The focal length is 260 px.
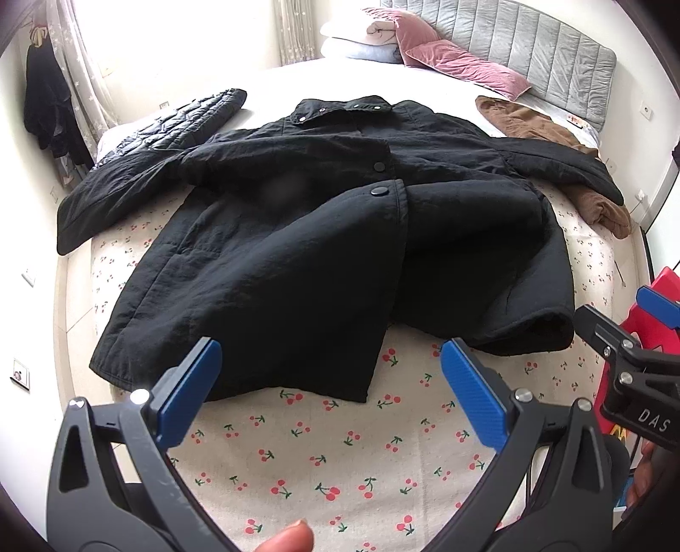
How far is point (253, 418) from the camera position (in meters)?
0.176

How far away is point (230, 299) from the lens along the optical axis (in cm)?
16.6

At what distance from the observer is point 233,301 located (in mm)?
166

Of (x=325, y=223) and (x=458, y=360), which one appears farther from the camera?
(x=325, y=223)

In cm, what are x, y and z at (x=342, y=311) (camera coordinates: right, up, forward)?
(0.8, -2.9, 18.5)

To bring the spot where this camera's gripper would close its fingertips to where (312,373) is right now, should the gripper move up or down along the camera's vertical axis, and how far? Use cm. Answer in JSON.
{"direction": "down", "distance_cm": 4.5}

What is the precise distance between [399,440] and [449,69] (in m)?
1.587

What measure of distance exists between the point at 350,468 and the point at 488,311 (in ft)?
0.558

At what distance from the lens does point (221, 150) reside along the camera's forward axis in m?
0.319

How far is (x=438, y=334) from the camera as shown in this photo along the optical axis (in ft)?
0.684

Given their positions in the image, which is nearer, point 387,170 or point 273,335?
point 273,335

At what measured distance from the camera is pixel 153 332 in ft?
0.536

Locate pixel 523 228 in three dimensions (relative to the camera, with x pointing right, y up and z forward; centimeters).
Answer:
(23.1, 5.1, 25.0)

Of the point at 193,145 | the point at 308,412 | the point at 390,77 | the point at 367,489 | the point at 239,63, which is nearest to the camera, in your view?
the point at 367,489

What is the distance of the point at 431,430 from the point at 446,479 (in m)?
0.046

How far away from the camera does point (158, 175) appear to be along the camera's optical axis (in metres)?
0.322

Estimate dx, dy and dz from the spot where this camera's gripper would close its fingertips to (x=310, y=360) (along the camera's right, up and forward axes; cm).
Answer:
(-1.5, -3.4, 6.0)

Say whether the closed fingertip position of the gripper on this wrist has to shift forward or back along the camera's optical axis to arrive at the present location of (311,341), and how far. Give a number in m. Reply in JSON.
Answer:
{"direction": "forward", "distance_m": 0.053}

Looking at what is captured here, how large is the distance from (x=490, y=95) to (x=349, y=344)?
1.270m

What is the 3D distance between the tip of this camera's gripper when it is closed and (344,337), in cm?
6.3

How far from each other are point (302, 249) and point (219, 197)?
0.752 feet

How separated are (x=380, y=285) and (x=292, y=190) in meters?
0.189

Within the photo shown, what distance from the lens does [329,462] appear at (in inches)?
6.11

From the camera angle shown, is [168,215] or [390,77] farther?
[390,77]

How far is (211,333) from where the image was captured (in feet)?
0.526

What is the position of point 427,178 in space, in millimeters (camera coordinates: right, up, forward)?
(124, 119, 309)

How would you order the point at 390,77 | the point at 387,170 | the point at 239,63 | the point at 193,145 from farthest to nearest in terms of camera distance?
1. the point at 239,63
2. the point at 390,77
3. the point at 193,145
4. the point at 387,170
